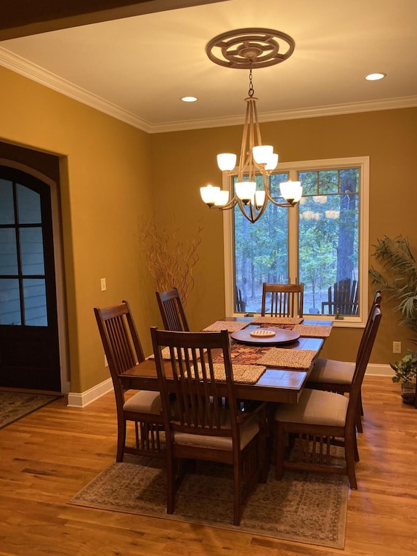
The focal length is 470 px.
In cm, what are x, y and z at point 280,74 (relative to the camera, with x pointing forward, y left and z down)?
(372, -56, -158)

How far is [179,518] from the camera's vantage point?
246 centimetres

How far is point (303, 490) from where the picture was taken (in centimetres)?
269

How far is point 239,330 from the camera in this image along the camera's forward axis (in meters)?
3.57

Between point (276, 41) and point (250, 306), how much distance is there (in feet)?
9.38

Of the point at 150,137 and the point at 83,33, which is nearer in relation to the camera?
the point at 83,33

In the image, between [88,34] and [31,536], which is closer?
[31,536]

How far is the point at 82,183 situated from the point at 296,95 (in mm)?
2058

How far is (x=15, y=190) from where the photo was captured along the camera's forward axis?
4.50 m

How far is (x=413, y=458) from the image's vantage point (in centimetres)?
302

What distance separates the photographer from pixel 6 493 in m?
2.77

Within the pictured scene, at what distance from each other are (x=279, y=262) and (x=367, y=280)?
929 millimetres

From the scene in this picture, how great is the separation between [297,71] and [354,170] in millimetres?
1441

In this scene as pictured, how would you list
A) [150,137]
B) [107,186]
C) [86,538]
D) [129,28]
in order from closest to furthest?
1. [86,538]
2. [129,28]
3. [107,186]
4. [150,137]

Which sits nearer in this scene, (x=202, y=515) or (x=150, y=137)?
(x=202, y=515)

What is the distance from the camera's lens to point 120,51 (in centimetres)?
319

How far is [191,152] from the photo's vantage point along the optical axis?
5.24m

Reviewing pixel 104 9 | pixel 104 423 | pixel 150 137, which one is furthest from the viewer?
pixel 150 137

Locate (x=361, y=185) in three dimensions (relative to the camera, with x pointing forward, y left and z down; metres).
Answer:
(4.71, -1.52, -0.92)

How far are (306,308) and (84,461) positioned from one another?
282cm

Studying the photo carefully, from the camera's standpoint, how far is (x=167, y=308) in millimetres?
3657

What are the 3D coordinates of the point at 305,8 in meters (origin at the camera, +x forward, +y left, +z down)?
(2.63, -0.53, -1.48)

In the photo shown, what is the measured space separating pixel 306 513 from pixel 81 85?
352 cm
